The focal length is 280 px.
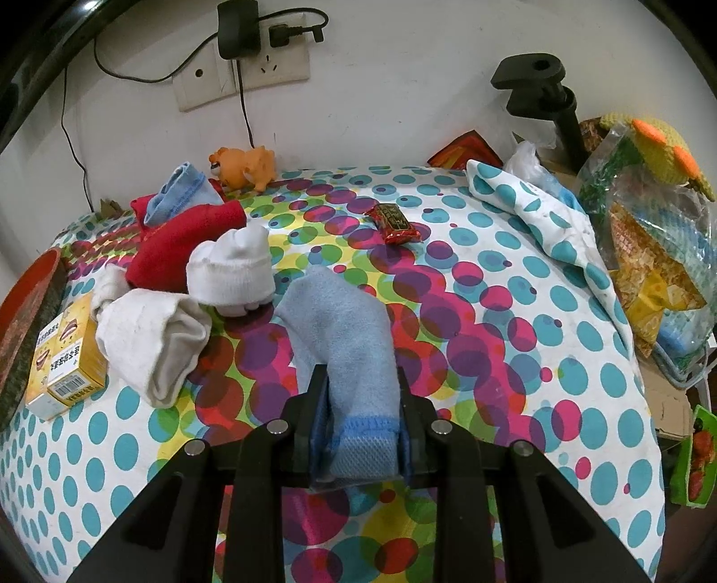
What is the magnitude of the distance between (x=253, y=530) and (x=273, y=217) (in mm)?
241

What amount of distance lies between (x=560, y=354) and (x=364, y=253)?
147 millimetres

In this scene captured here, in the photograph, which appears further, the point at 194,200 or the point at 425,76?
the point at 425,76

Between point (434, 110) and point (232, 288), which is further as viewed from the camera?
point (434, 110)

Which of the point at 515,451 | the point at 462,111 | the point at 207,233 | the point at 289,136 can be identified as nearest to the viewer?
the point at 515,451

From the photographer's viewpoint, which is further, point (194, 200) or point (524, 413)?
point (194, 200)

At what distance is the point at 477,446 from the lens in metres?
0.064

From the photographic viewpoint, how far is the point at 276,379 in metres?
0.135

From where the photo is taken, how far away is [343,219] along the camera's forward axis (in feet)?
0.740

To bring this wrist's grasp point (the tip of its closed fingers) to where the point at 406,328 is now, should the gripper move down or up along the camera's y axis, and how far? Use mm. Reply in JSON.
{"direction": "up", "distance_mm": 23}

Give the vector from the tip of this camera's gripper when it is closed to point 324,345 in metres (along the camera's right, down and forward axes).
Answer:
(-0.014, -0.021, -0.021)

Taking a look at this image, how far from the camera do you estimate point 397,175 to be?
0.278m

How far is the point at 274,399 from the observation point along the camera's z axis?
0.419 feet

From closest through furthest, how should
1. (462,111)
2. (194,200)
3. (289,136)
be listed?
(194,200)
(462,111)
(289,136)

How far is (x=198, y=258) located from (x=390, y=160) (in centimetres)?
25.0

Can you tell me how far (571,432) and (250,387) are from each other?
0.563 ft

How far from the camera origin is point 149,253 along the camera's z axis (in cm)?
14.3

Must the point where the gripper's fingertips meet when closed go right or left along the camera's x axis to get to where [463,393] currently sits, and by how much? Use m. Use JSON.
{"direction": "right", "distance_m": 0.050}

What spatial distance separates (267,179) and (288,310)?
212 mm

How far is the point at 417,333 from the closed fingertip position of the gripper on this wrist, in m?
0.043

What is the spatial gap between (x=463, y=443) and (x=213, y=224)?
0.596ft

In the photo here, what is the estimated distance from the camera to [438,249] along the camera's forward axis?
0.193m

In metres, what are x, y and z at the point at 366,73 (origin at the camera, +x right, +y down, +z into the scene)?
(0.009, -0.243, 0.215)

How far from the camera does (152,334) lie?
109 mm

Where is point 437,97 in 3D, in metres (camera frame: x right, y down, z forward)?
(0.087, -0.226, 0.231)

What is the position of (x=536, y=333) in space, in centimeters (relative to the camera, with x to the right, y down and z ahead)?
(10.8, 1.7, 14.1)

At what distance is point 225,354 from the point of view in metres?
0.146
